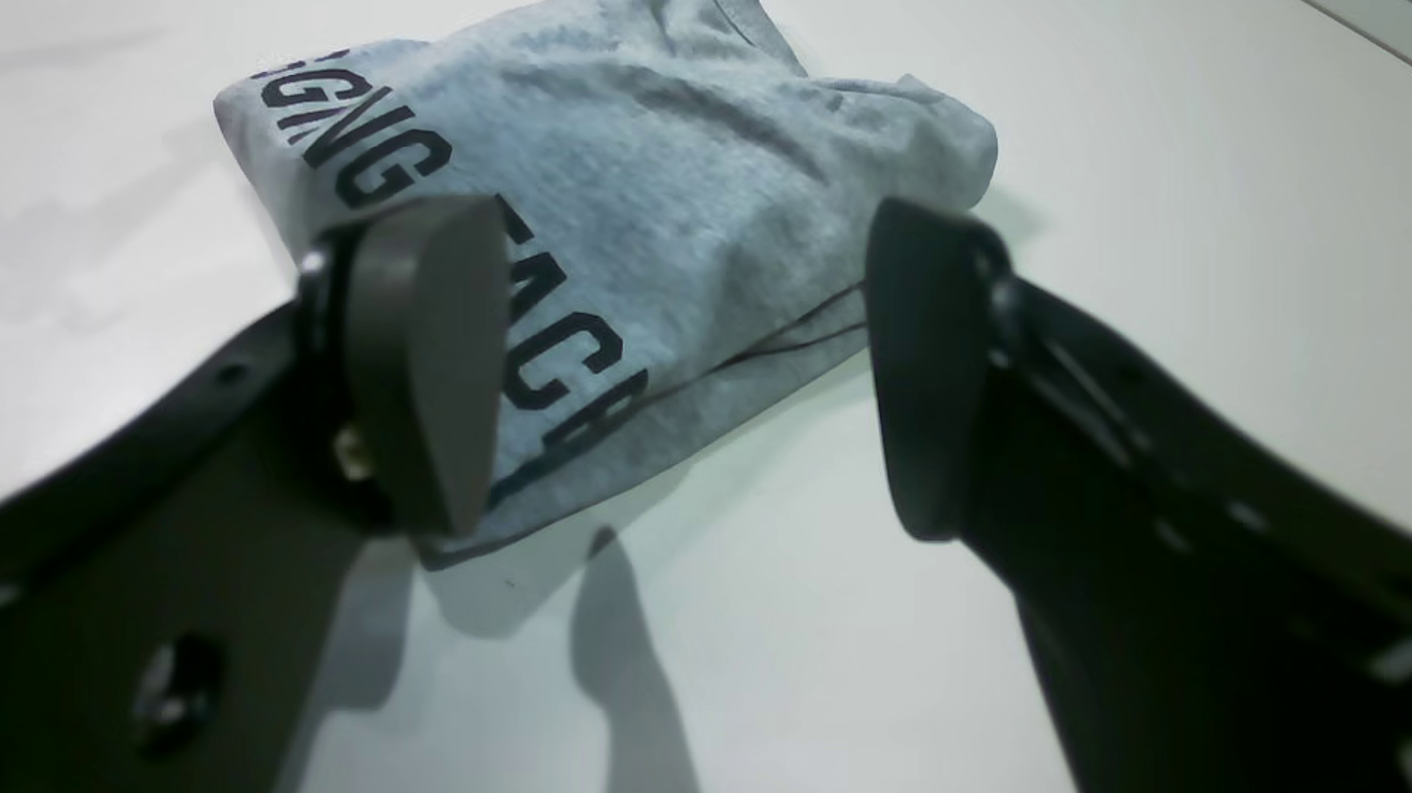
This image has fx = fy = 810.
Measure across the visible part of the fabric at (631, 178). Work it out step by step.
Physical span: about 14.5 cm
Endpoints: (541, 2), (753, 414)
Apparent span = sqrt((753 - 541)^2 + (414 - 2)^2) = 463 px
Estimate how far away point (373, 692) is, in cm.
18.7
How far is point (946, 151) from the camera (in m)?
0.265
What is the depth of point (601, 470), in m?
0.219
